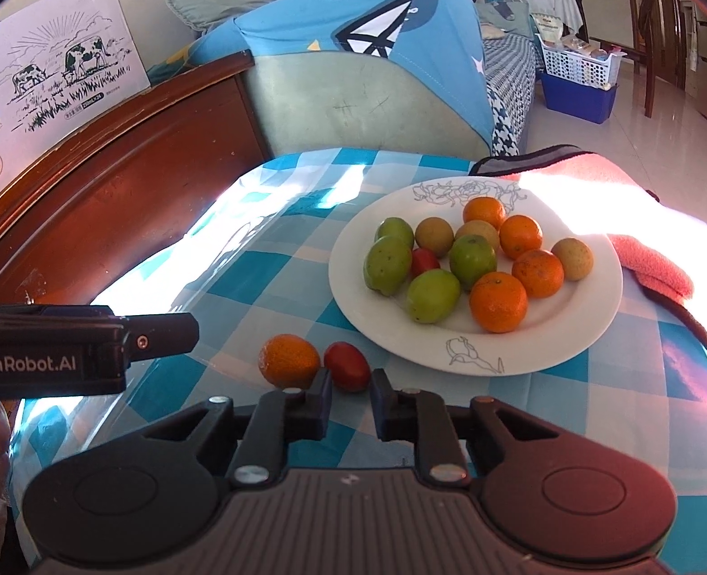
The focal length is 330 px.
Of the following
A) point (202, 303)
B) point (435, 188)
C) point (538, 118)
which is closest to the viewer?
point (202, 303)

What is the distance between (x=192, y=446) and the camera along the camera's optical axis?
60 mm

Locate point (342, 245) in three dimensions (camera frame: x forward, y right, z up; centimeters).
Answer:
(24.4, -0.8, 3.1)

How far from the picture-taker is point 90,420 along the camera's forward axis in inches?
7.48

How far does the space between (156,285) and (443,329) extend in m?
0.280

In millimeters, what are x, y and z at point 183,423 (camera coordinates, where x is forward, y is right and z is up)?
(73, -44, -35)

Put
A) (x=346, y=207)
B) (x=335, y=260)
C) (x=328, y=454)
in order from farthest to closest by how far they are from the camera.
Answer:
(x=346, y=207), (x=335, y=260), (x=328, y=454)

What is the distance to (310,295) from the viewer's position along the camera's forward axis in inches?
9.18

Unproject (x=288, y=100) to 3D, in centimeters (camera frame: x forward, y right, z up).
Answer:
(39.7, -8.7, 25.4)

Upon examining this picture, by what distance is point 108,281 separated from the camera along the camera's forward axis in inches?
11.36

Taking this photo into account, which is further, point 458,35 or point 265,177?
point 265,177

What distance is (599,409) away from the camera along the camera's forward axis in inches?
5.03

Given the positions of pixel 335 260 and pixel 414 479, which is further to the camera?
pixel 335 260

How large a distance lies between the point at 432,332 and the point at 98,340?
15.4 cm

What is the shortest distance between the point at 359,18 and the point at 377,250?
280mm

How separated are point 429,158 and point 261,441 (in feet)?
1.169

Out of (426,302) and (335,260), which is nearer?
(426,302)

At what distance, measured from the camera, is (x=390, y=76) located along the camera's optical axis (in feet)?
1.042

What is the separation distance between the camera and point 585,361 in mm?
149

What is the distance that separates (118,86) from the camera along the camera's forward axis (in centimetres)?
26.9

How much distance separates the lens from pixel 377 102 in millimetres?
350

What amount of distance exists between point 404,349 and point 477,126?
0.287 m

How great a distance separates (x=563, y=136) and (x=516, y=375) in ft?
4.511
